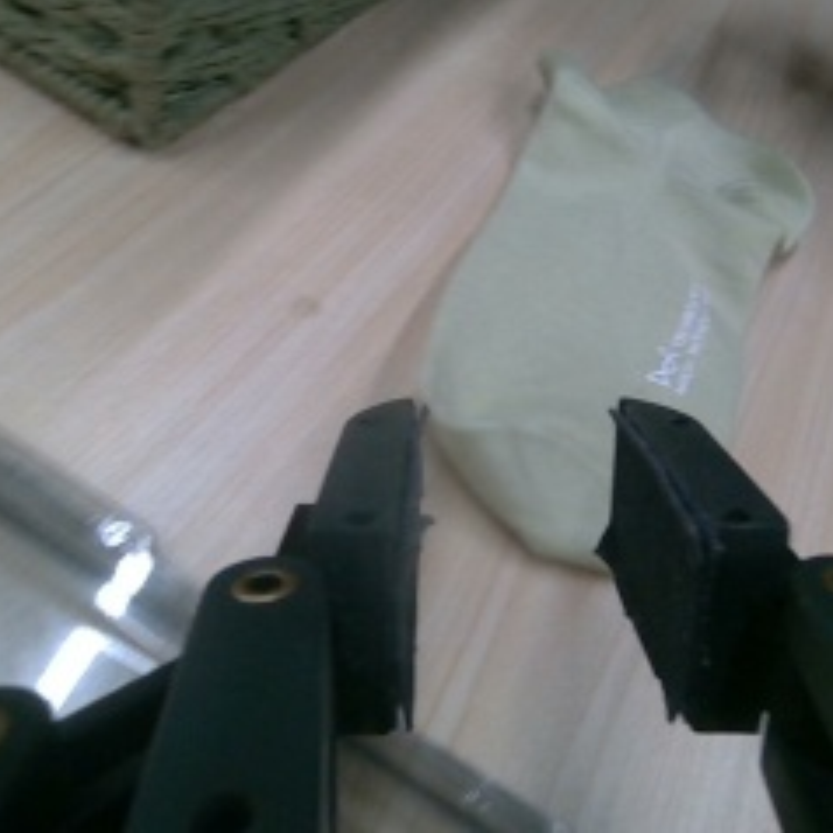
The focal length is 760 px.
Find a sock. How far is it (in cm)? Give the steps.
Pixel: (610, 292)
Opposite edges: (465, 252), (741, 382)
Size in pixels = √((741 − 465)² + (382 − 252)²) = 305 px
Actual size ≈ 7.9 cm
Depth = focal length × actual size ÷ size in pixels = 760 × 7.9 ÷ 305 = 19.7 cm
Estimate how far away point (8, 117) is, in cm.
16.7
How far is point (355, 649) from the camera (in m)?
0.074
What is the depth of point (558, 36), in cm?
26.0
